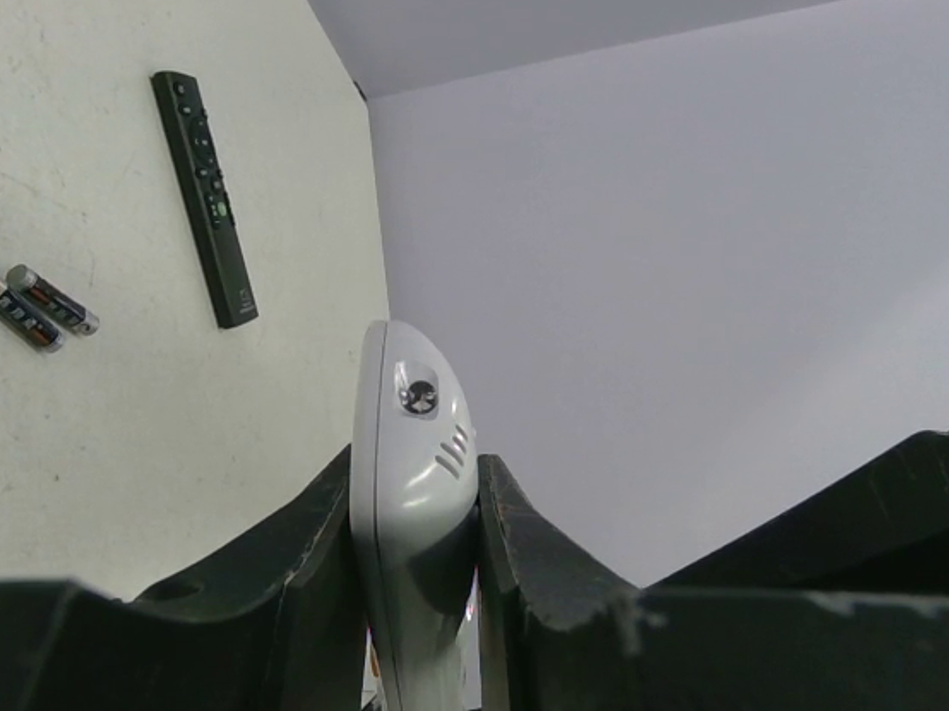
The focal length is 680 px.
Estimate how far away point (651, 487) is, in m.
0.81
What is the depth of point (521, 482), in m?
0.84
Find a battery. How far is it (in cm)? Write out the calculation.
Location: (23, 276)
Endpoints: (11, 271), (94, 331)
Size in pixels = √((94 − 11)² + (331 − 271)²) = 102 px
Physical size ≈ 4.1 cm
Depth = focal length × physical size ÷ size in pixels = 680 × 4.1 ÷ 102 = 27.3 cm
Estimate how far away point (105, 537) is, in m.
0.29
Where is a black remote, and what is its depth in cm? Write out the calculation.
Location: (173, 88)
Endpoints: (172, 72), (239, 324)
Size in pixels = √((239 − 172)² + (324 − 72)²) = 261 px
Physical size ≈ 14.9 cm
Depth = focal length × physical size ÷ size in pixels = 680 × 14.9 ÷ 261 = 38.8 cm
